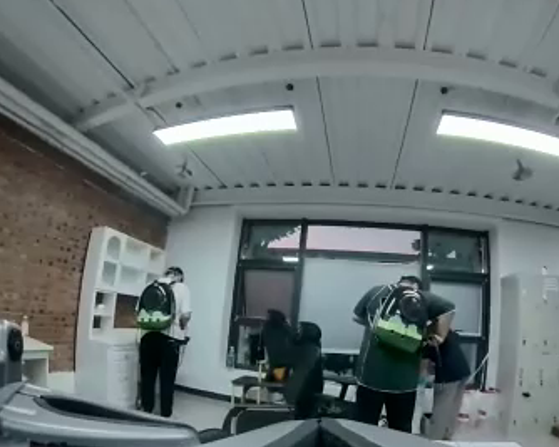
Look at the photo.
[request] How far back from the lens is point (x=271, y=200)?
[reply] That's 348.9 centimeters.
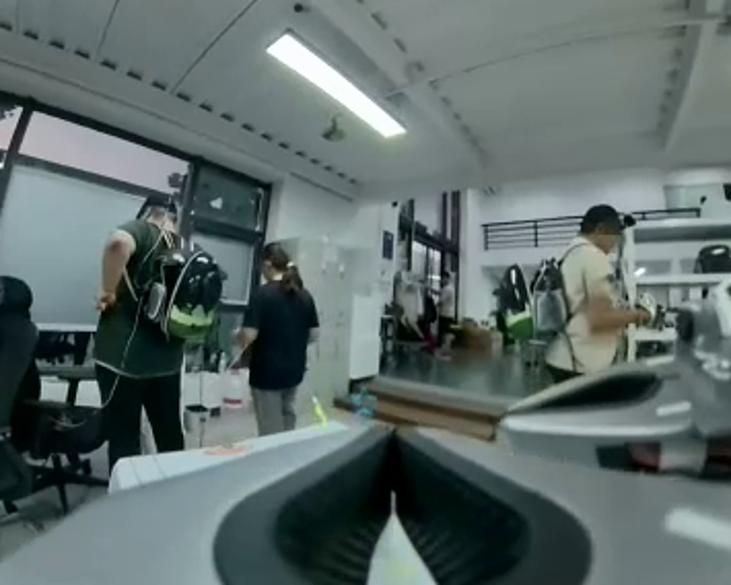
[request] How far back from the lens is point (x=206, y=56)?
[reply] That's 182.5 centimeters.
